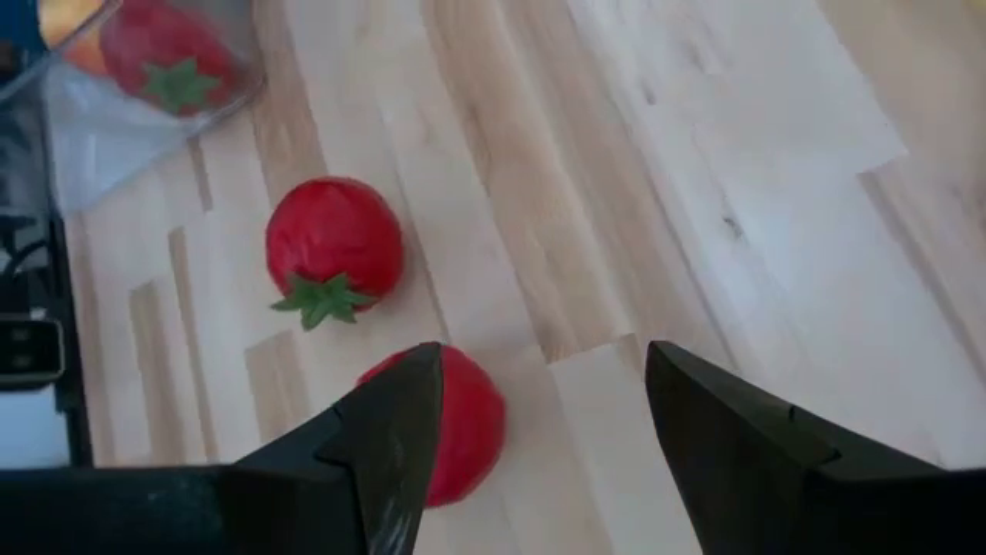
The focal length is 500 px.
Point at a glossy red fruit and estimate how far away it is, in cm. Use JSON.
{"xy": [473, 409], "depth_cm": 20.3}
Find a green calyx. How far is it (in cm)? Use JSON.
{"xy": [179, 87], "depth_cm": 29.8}
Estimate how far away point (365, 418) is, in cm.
7.0
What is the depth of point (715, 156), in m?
0.229
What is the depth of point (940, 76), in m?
0.203
